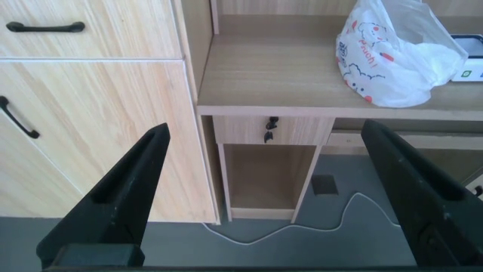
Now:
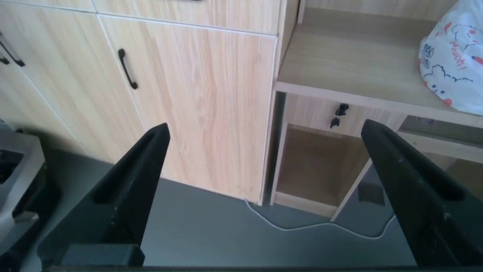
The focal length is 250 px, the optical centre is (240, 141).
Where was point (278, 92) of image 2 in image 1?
[203, 116]
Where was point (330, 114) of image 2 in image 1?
[262, 129]
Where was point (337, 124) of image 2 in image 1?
[271, 137]
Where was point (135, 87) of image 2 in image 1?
[35, 135]
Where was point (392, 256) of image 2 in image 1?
[353, 243]
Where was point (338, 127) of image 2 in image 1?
[272, 140]
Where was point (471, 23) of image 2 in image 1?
[373, 20]
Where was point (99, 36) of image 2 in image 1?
out of view
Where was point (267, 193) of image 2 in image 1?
[223, 212]
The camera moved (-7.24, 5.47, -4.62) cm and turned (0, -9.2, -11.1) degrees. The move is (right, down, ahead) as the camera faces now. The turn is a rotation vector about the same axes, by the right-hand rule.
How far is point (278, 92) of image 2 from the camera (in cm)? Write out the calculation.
Same point in image 1: (203, 116)
Lens distortion: small
Without the rotation = (203, 116) rotated by (0, 9.2, 11.1) degrees = (249, 113)
Shift in x = 249 − 278 = -29 px
Pixels from centre = 249 − 240 = 9 px
Depth = (focal length × move right − pixels from centre × move ahead) ÷ shift = (250 × (-7.24) − 9 × (-4.62)) ÷ (-29) = (-1810 − (-41.58)) ÷ (-29) = -1768.42 ÷ (-29) = 61.0 cm
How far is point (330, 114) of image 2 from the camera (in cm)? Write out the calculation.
Same point in image 1: (262, 129)
Lens distortion: small
Without the rotation = (262, 129) rotated by (0, 9.2, 11.1) degrees = (305, 137)
Shift in x = 305 − 330 = -25 px
Pixels from centre = 305 − 240 = 65 px
Depth = (focal length × move right − pixels from centre × move ahead) ÷ shift = (250 × (-7.24) − 65 × (-4.62)) ÷ (-25) = (-1810 − (-300.3)) ÷ (-25) = -1509.7 ÷ (-25) = 60.4 cm
